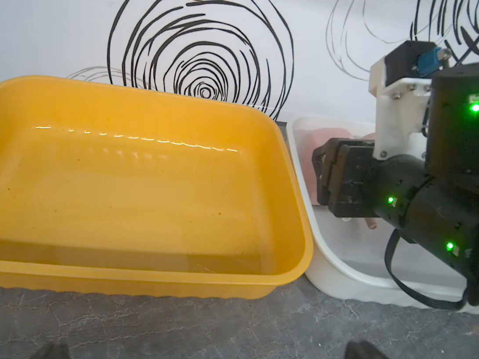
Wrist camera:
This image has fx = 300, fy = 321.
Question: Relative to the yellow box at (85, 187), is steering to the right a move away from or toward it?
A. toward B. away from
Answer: B. away from

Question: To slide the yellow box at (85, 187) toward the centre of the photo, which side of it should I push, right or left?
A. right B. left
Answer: B. left

